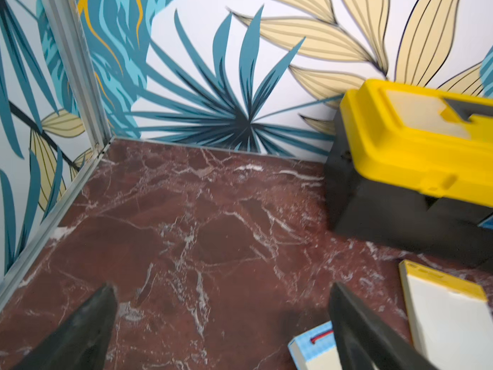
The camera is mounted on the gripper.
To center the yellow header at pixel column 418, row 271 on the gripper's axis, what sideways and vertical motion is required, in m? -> 0.269 metres right, 0.187 metres down.
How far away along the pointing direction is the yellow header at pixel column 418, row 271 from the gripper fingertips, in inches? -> 6.3 inches.
